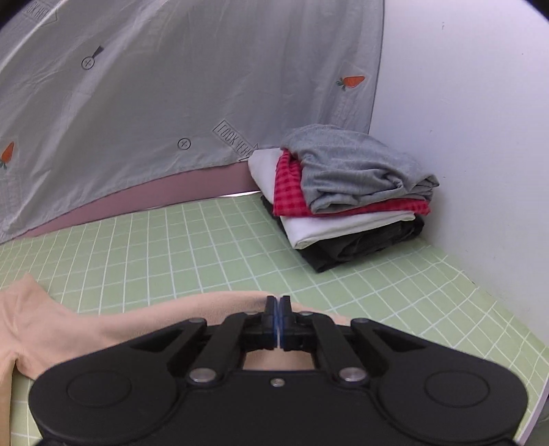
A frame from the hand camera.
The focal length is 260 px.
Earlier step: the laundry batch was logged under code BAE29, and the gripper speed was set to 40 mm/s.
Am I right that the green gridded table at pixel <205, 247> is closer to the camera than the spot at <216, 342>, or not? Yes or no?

No.

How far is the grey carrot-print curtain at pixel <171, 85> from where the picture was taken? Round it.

That's 41 centimeters.

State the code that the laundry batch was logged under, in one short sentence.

The laundry batch was logged under code BAE29.

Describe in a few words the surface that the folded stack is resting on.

A green surface with a light grid

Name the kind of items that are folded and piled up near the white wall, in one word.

Clothes

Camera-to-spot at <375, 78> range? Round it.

About 48 centimeters.

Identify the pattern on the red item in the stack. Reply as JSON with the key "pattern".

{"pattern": "checked"}

